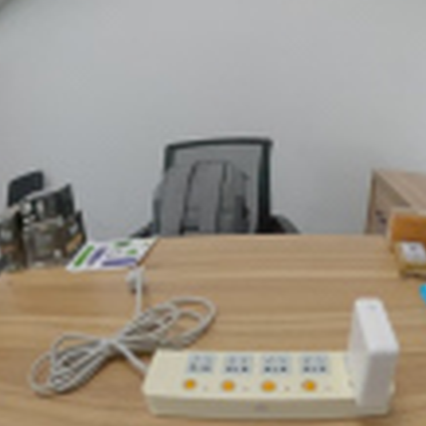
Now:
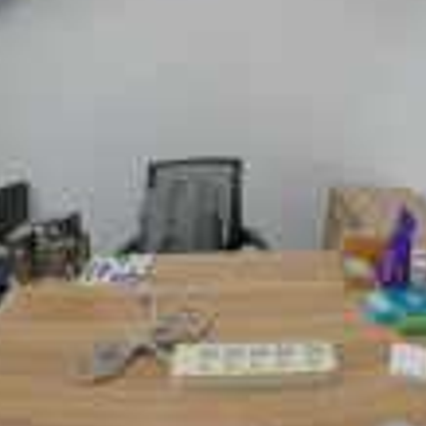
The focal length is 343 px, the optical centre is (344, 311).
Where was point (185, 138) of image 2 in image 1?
[210, 122]
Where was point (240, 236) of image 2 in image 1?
[269, 224]
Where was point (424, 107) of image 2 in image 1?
out of view
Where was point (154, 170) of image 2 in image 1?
[172, 150]
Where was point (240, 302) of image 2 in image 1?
[257, 294]
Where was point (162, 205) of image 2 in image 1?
[179, 187]
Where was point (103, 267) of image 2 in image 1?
[97, 252]
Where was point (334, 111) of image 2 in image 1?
[373, 93]
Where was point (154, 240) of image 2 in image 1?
[168, 226]
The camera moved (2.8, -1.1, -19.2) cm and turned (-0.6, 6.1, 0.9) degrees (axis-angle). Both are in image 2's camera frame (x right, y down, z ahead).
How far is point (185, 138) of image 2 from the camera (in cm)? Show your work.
Match in image 1: (210, 122)
Lens distortion: too large to triangulate
Depth ≈ 148.7 cm
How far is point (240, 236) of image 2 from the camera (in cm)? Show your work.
Match in image 1: (269, 224)
Lens distortion: too large to triangulate
Depth ≈ 135.4 cm
